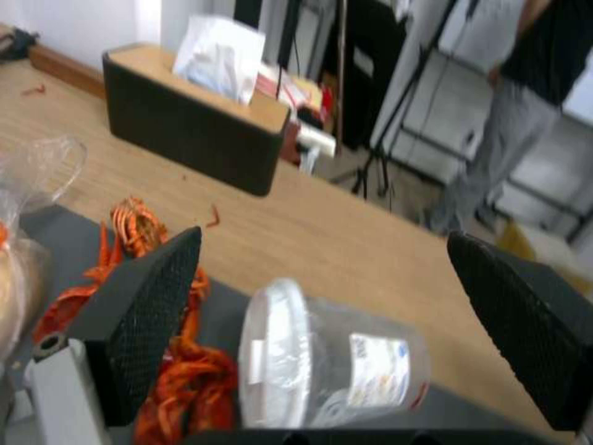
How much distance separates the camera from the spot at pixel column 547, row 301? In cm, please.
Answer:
7.8 cm
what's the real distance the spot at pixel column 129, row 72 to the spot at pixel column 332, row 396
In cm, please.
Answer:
35.4 cm
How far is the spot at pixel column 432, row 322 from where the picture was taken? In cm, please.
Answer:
36.6 cm
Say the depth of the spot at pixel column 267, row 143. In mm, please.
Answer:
381 mm
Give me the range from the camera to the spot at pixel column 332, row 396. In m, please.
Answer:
0.183 m
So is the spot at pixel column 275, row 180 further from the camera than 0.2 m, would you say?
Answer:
yes
